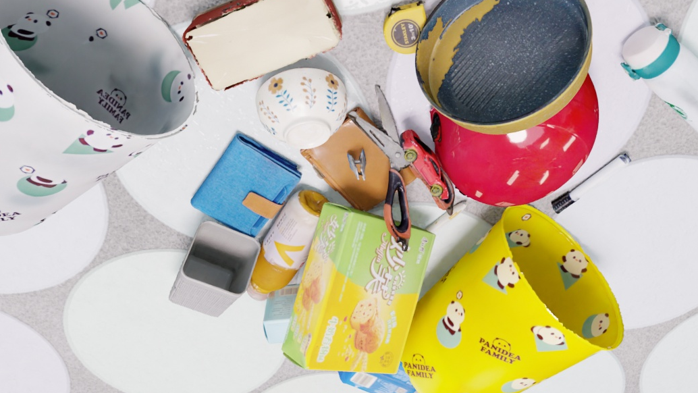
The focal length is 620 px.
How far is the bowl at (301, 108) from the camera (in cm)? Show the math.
Endpoints: (256, 104), (347, 104)
Actual span ≈ 11.2 cm
Span in pixels = 347 - 256 = 91 px
Depth = focal length · actual span / span in pixels = 620 · 11.2 / 91 = 76.3 cm
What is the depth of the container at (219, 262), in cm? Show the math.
Endpoints: (233, 229), (197, 311)
Actual span ≈ 12.6 cm
Span in pixels = √((233 - 197)² + (311 - 229)²) = 90 px
Depth = focal length · actual span / span in pixels = 620 · 12.6 / 90 = 86.8 cm
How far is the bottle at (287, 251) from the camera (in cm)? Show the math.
Endpoints: (304, 189), (265, 299)
Actual span ≈ 16.7 cm
Span in pixels = √((304 - 265)² + (299 - 189)²) = 117 px
Depth = focal length · actual span / span in pixels = 620 · 16.7 / 117 = 88.5 cm
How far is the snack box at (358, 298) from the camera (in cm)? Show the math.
Endpoints: (377, 215), (334, 371)
Actual span ≈ 21.9 cm
Span in pixels = √((377 - 334)² + (371 - 215)²) = 162 px
Depth = focal length · actual span / span in pixels = 620 · 21.9 / 162 = 83.8 cm
